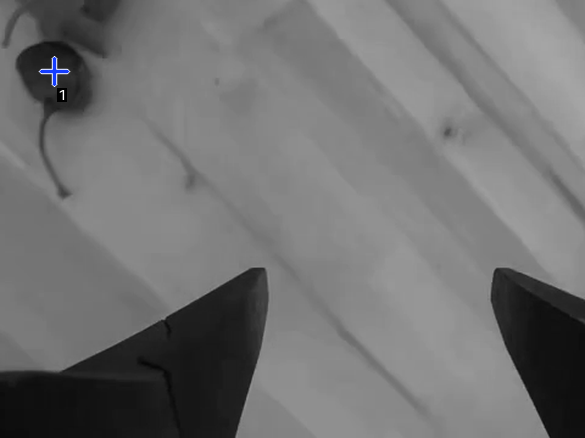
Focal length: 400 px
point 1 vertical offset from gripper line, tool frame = 55 mm up
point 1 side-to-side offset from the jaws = 114 mm left
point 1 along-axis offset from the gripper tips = 49 mm
